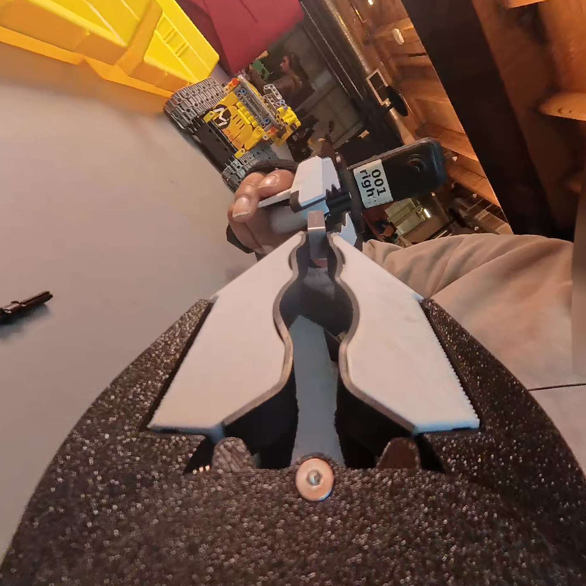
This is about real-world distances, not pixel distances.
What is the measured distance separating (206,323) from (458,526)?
69 millimetres

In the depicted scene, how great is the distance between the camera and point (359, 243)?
28.1 cm

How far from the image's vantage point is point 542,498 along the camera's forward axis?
0.171 ft

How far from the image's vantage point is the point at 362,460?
271 millimetres

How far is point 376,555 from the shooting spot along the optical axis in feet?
0.150

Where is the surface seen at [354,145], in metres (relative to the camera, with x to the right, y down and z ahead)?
(0.820, -1.907, 4.059)

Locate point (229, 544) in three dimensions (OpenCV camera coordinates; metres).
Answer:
(-0.008, 0.034, 0.049)

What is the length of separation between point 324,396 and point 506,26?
4.581 meters

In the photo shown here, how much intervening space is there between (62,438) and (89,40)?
0.320m

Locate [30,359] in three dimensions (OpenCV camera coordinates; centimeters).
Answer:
(-10.3, 2.6, 14.6)

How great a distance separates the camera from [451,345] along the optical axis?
0.079 m

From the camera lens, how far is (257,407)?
2.74 inches

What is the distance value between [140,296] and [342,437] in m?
0.204

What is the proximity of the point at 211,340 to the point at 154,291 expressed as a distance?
158mm

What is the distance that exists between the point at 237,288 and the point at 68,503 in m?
0.059

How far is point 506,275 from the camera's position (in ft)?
1.093

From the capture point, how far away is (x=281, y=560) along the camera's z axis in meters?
0.047

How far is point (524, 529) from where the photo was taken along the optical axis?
46 millimetres
